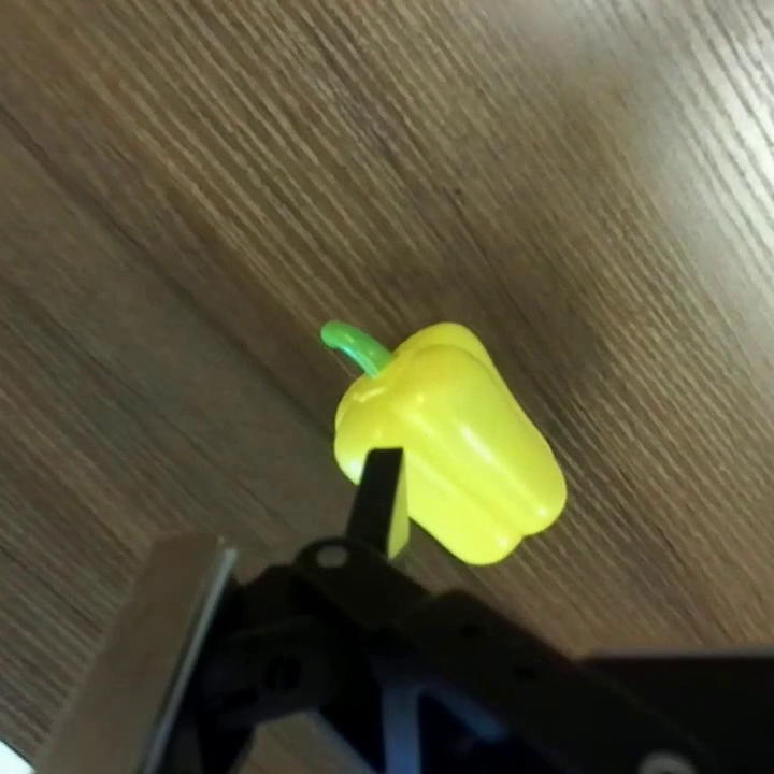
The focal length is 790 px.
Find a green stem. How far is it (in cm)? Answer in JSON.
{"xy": [344, 337], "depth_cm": 19.5}
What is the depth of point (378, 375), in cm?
19.0
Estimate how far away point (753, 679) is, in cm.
9.2
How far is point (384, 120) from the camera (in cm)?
20.0
